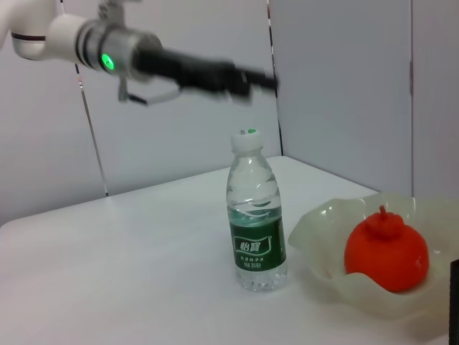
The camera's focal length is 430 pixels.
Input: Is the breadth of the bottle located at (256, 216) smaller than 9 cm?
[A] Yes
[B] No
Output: A
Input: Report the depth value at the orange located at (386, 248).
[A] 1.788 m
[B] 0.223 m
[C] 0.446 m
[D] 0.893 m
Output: C
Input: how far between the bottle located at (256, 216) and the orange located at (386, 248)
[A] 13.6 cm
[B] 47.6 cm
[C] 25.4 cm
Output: A
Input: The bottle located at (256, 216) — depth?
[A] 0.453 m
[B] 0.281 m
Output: A
